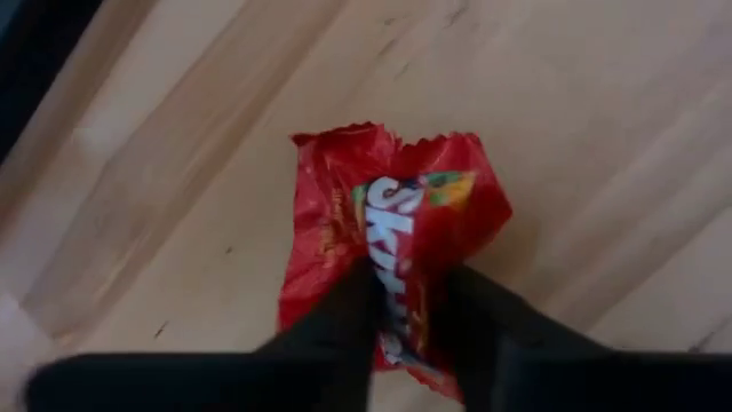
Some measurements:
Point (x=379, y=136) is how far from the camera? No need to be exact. 9 centimetres, roughly.
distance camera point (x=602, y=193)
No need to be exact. Close to 10 centimetres.
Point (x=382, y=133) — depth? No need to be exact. Around 9 centimetres.
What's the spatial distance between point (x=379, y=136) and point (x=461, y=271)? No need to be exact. 4 centimetres or so.
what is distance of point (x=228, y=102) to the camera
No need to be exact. I'd say 11 centimetres.
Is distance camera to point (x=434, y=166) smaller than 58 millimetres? No
